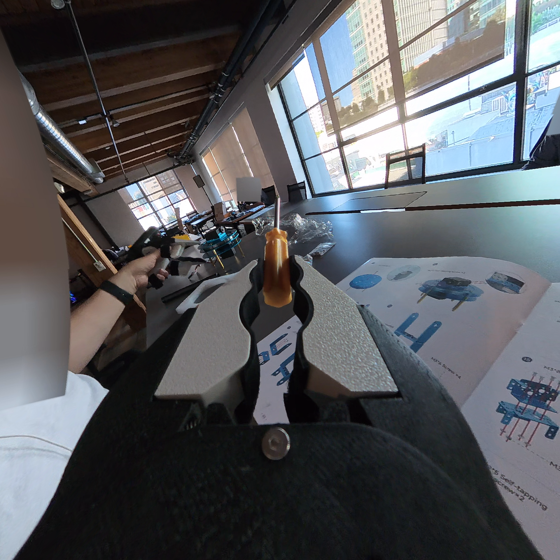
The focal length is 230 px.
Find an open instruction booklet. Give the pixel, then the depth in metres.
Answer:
[439, 318], 0.216 metres

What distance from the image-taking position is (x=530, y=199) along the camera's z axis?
14.25 inches

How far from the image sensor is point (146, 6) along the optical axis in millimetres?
2709

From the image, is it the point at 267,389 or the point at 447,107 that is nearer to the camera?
the point at 267,389

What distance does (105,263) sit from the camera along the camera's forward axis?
10.439 feet

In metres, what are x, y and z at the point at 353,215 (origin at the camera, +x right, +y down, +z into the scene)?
(0.195, -0.173, 0.627)

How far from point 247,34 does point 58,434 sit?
4.660 metres

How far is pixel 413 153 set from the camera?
240.2 cm

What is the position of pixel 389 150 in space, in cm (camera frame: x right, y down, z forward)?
(171.2, -203.2, 368.2)

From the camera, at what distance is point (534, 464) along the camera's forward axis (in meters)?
0.127

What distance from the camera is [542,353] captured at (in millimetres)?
172

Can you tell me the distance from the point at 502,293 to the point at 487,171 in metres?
3.726

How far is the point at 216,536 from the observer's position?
0.127 feet

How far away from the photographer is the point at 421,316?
8.90 inches

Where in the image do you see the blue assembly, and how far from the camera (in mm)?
[219, 242], 629 mm

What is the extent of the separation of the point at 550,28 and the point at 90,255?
5281 millimetres

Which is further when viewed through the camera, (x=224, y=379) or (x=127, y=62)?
(x=127, y=62)

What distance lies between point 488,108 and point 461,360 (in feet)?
12.404

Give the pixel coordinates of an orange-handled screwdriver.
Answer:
(277, 285)

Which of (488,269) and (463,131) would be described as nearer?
(488,269)
